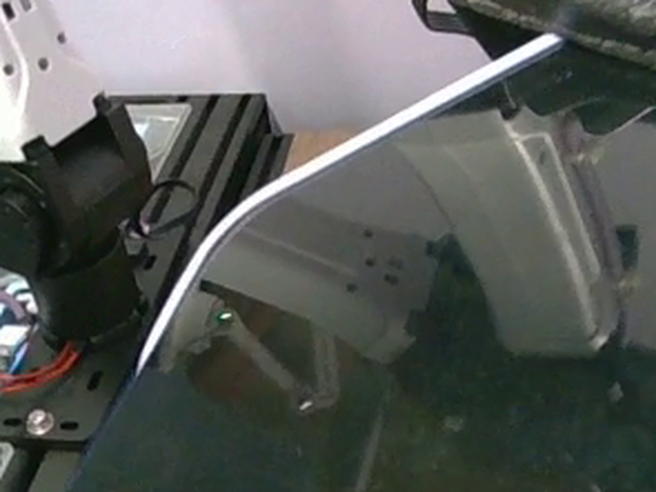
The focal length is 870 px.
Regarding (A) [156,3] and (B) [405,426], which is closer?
(B) [405,426]

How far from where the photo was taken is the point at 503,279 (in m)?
0.093

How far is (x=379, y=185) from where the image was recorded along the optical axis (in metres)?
0.122

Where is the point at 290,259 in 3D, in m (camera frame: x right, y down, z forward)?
(-0.005, 0.002, 0.124)

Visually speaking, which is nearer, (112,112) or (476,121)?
(476,121)

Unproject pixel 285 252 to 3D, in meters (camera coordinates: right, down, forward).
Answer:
(-0.006, 0.001, 0.127)

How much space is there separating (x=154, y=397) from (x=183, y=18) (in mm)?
680

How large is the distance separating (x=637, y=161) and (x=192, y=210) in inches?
22.30

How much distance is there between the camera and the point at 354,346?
0.101 metres

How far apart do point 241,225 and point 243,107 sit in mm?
642

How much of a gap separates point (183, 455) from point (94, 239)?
38.1cm

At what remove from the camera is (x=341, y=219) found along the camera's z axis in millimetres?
123

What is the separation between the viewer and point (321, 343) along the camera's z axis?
10.5 cm

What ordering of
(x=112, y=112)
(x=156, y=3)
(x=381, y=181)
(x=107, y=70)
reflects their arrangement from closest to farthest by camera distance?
(x=381, y=181) → (x=112, y=112) → (x=156, y=3) → (x=107, y=70)

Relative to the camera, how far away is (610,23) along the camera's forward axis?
9.5cm

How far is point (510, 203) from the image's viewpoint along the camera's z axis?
3.97 inches

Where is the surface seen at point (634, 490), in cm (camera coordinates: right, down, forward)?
(2.3, 1.9, 6.6)

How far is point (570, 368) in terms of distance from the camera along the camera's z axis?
0.258ft

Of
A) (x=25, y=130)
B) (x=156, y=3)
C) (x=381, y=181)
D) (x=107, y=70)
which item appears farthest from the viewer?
(x=107, y=70)

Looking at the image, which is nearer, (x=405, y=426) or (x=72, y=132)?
(x=405, y=426)

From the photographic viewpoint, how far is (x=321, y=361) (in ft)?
0.336

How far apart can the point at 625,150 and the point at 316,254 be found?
4.4 cm

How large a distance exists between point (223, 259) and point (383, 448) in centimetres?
6.0
